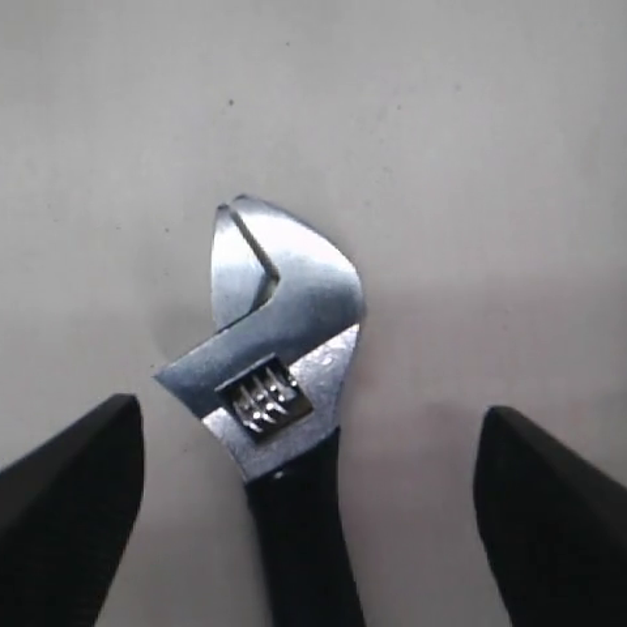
the silver adjustable wrench along-axis offset from fingertips	0.025 metres
TCP correction for the silver adjustable wrench	Left 0.008 metres, up 0.005 metres
